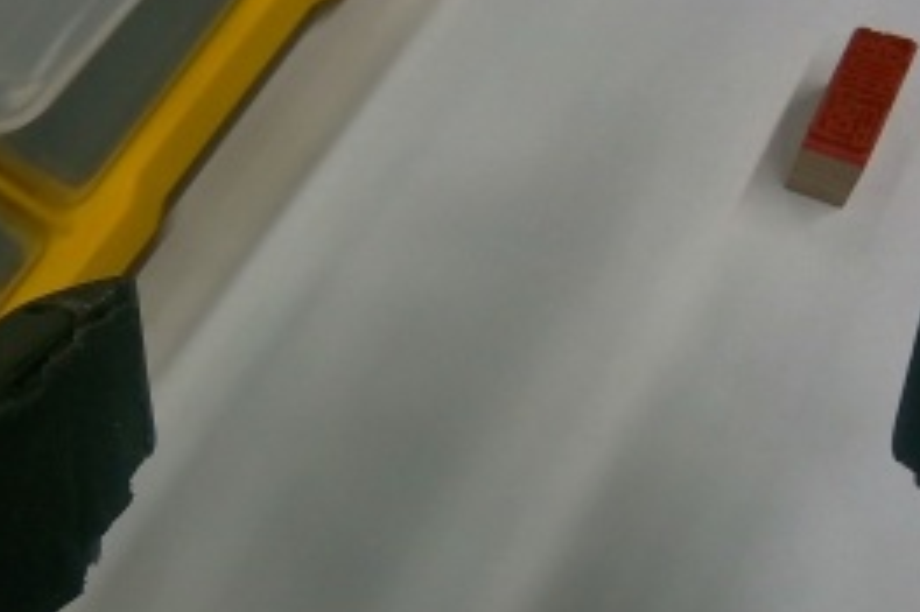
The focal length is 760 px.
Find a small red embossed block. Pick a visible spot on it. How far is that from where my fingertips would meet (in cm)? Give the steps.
Where the fingertips would meet: at (516, 330), depth ≈ 11.4 cm
Small red embossed block: at (869, 71), depth ≈ 17.7 cm
Ahead = object depth − fingertip depth = 17.7 − 11.4 = 6.3 cm
Right of the fingertips ≈ 8.9 cm
Down from the fingertips ≈ -5.7 cm
Straight-line distance = √(ahead² + right² + down²) = √(6.3² + 8.9² + (-5.7)²) = 12.3 cm
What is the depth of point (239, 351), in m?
0.21
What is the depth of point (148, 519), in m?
0.20
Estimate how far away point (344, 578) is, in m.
0.18
